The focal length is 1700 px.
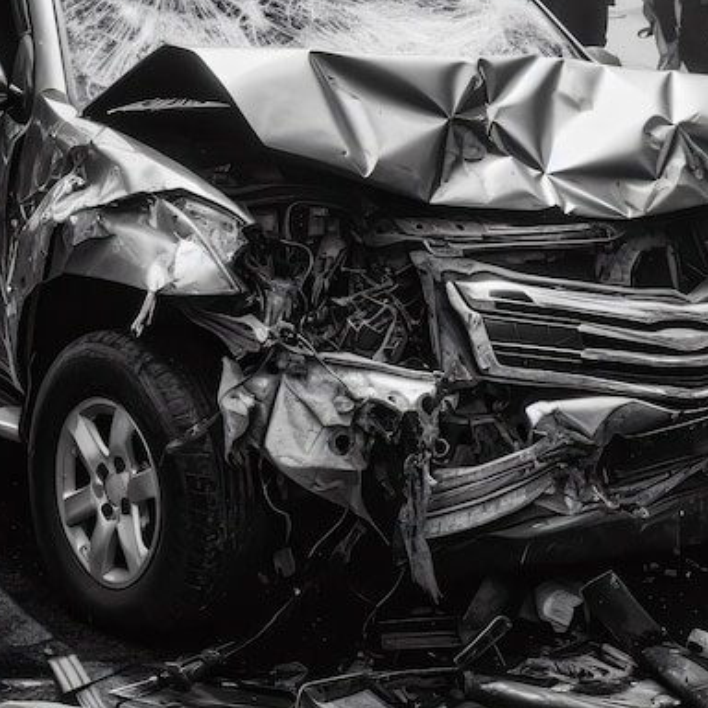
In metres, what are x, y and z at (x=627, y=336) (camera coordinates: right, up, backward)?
(0.63, 0.04, -3.90)

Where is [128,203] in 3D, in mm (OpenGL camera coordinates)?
(-532, 355, -4043)

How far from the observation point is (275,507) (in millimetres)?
3912

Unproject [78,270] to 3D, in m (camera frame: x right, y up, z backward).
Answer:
(-0.66, 0.20, -4.12)

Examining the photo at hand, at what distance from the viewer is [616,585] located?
162 inches

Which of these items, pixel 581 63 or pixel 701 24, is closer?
pixel 581 63

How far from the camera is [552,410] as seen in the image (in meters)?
3.69

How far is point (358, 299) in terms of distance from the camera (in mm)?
3973

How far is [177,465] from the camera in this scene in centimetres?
387

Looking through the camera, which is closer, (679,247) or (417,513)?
(417,513)

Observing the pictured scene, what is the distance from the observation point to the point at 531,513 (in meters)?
3.76

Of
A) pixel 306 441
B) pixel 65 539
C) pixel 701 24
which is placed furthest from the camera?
pixel 701 24

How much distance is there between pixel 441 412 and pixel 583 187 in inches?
33.5

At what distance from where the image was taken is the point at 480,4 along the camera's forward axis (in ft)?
18.1

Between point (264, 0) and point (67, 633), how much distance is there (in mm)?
1986

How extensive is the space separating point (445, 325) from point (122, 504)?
92 centimetres

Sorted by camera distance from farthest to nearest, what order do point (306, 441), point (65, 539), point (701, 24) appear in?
point (701, 24) → point (65, 539) → point (306, 441)

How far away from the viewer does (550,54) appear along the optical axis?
17.8 ft

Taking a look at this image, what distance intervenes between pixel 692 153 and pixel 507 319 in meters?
0.97

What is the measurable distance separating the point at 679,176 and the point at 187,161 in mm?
1270

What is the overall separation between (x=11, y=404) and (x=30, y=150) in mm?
731

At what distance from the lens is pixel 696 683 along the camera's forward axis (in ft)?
12.5
